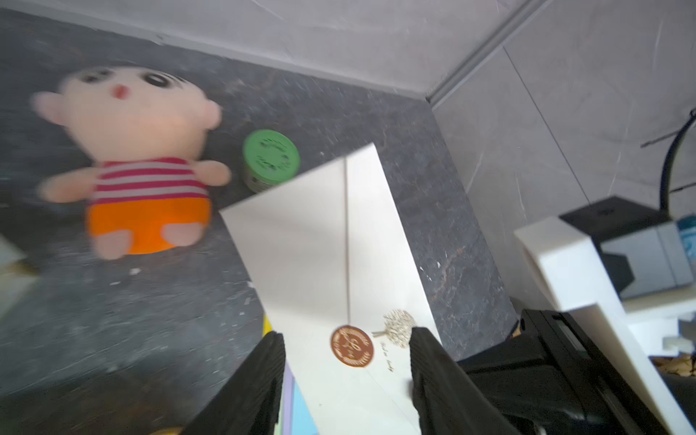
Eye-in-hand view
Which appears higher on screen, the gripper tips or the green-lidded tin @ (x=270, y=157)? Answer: The green-lidded tin @ (x=270, y=157)
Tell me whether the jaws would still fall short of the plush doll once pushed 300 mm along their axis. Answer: No
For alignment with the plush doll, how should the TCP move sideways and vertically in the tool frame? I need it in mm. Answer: 189 mm to the left; 31 mm up
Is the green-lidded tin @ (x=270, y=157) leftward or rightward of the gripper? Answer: Left
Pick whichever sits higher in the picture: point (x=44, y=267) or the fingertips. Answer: Point (x=44, y=267)
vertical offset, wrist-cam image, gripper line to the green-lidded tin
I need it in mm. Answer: 2 mm up
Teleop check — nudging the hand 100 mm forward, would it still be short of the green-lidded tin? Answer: Yes
